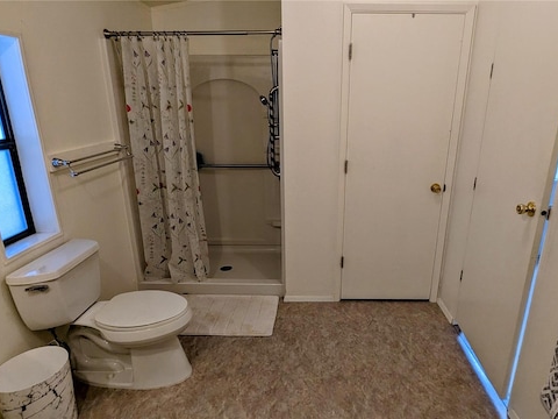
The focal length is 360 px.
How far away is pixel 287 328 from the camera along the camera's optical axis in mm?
2431

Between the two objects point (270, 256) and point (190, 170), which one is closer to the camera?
point (190, 170)

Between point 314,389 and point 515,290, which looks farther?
point 314,389

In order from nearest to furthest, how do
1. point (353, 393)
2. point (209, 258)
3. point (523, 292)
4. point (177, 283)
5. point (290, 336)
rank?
point (523, 292) < point (353, 393) < point (290, 336) < point (177, 283) < point (209, 258)

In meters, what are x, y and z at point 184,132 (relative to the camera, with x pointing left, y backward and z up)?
(0.66, -2.61, 0.54)

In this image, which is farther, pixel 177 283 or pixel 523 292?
pixel 177 283

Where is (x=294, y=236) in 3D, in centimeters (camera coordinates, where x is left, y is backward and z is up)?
(-12, -260, -20)

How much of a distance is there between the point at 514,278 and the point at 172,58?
2410 millimetres

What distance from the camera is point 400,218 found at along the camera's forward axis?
8.09 feet

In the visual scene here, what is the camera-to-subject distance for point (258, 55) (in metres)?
3.10

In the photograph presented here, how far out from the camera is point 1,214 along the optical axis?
5.90ft

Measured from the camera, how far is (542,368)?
4.54 ft

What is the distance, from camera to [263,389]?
1.93 meters

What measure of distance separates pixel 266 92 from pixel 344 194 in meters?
1.29

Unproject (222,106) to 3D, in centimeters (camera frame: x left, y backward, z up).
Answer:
(50, -332, 93)

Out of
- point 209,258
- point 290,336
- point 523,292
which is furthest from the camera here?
point 209,258

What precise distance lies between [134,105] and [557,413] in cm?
275

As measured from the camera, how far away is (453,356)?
207cm

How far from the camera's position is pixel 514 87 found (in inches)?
63.2

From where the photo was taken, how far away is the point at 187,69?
2543 mm

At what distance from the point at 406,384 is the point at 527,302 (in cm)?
77

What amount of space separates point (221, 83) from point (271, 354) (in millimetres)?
2291

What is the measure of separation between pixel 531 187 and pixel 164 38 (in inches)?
91.5
